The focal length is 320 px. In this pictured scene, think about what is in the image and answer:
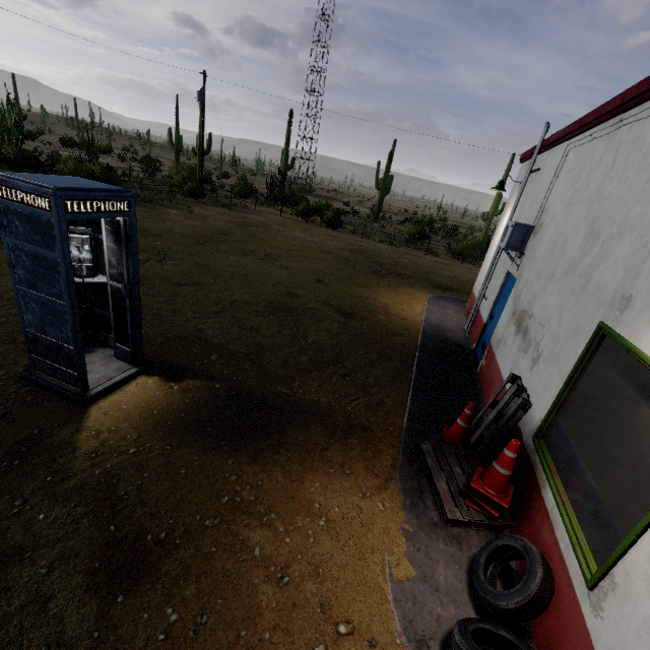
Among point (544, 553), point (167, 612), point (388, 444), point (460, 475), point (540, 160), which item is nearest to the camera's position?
point (167, 612)

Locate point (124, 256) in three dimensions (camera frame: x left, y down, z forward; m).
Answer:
(2.68, -0.91, 4.34)

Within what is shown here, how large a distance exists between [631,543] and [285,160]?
39.2 metres

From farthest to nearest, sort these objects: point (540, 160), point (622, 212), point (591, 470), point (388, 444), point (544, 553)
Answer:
point (540, 160) > point (388, 444) > point (622, 212) > point (544, 553) > point (591, 470)

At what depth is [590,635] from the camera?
90.2 inches

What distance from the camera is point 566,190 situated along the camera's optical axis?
543 centimetres

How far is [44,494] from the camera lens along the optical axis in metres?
3.23

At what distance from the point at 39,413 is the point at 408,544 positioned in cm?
470

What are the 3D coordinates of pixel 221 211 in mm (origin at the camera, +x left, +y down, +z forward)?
(7196, -7905, 22688)

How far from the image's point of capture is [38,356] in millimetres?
4422

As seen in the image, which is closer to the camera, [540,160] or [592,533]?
[592,533]

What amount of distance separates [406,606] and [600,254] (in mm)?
4215

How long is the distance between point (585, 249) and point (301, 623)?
16.8ft

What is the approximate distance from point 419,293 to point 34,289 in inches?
448

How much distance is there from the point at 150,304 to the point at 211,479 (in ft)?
16.8

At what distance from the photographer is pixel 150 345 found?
5.91 metres

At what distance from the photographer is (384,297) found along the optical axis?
1138cm

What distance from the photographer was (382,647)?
2654 mm

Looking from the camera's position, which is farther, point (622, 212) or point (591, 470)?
point (622, 212)

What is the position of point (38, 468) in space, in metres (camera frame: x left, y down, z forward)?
(3.03, 1.52, 3.44)

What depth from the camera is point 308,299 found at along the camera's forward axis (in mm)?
9742

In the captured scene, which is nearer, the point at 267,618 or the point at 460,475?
the point at 267,618

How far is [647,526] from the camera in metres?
2.10
